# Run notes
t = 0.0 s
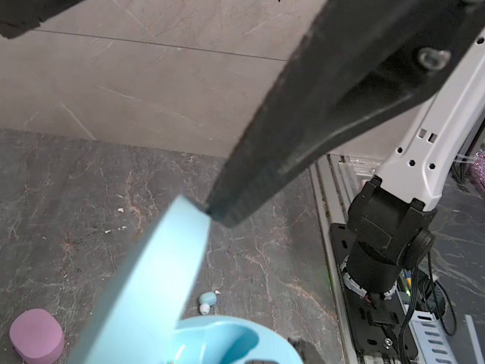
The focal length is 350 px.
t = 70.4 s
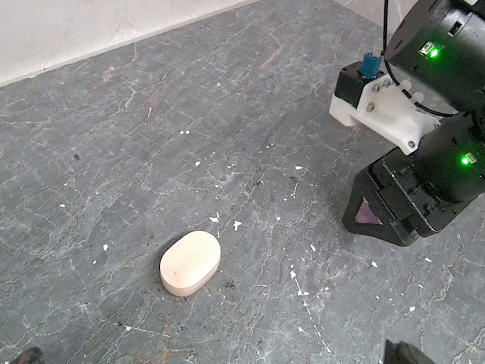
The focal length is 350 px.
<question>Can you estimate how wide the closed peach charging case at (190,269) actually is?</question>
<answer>6.2 cm.</answer>
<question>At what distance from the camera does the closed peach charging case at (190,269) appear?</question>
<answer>30.3 cm.</answer>
